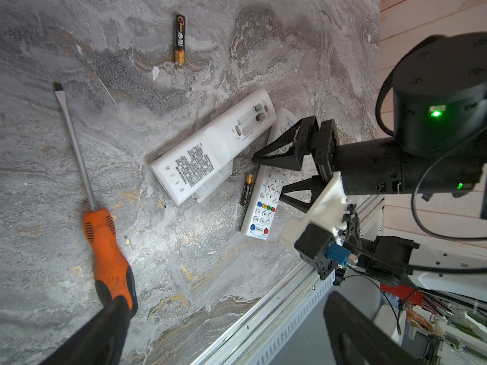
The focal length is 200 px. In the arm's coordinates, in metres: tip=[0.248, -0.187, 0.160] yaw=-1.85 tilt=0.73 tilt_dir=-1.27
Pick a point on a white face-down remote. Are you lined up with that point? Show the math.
White face-down remote: pixel (208, 148)
Going straight down, the gripper lands at: (137, 230)
Offset right in the image ≈ 0.073 m
Offset up in the image ≈ 0.080 m
Image right, in the arm's axes = (cos(yaw), sin(yaw)) = (cos(-1.85), sin(-1.85)) = (-0.276, -0.961)
Image up, in the arm's axes = (-sin(yaw), cos(yaw)) = (0.961, -0.276)
Move = offset right × image right + offset up × image up = 0.073 × (-0.276, -0.961) + 0.080 × (0.961, -0.276) = (0.057, -0.092) m
Target = tip + move = (0.248, -0.187) + (0.057, -0.092) = (0.305, -0.279) m
Length of the move = √(0.057² + (-0.092)²) = 0.108 m
Lined up (within 0.02 m)? 0.108 ≥ 0.02, so no
